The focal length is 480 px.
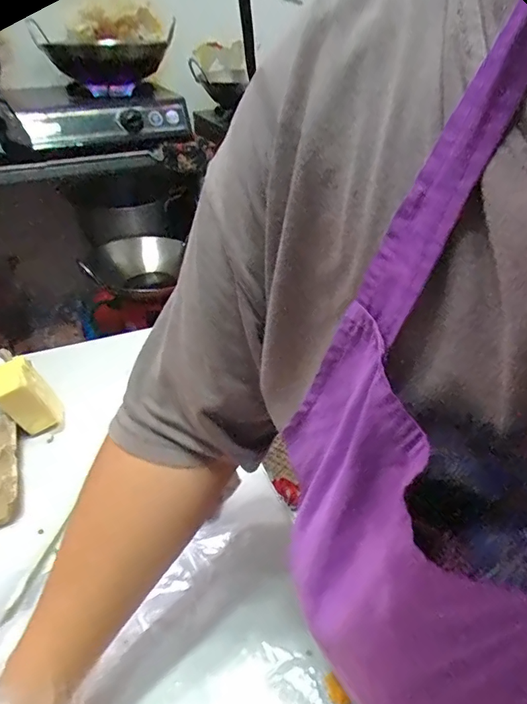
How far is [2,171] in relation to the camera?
1064mm

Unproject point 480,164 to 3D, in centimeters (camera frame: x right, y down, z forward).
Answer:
(7.3, -6.3, 16.2)

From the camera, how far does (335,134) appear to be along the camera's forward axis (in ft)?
0.659

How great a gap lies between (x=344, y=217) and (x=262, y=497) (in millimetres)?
386

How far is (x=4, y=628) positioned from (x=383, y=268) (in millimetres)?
465

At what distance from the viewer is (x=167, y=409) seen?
0.317 meters

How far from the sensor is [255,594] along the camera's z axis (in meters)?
0.463

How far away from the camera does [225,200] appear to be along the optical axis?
254 millimetres

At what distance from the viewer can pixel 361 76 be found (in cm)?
19.6

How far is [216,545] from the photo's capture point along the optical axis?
0.494 m

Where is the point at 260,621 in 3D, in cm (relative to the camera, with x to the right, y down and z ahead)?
(-0.3, 24.9, 44.3)

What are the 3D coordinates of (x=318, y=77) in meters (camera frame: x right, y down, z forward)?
(0.023, -0.117, 0.204)

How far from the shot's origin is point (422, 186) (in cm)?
17.8

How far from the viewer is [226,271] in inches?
10.40

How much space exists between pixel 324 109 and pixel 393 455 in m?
0.145

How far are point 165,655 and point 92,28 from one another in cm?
156.8

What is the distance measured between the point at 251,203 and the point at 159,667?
400 millimetres

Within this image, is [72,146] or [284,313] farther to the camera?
[72,146]

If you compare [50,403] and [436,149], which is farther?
[50,403]

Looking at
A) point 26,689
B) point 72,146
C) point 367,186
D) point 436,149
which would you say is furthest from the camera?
point 72,146

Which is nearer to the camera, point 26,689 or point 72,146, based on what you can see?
point 26,689

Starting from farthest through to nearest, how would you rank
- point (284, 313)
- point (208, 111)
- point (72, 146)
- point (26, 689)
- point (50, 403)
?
point (208, 111), point (72, 146), point (50, 403), point (26, 689), point (284, 313)
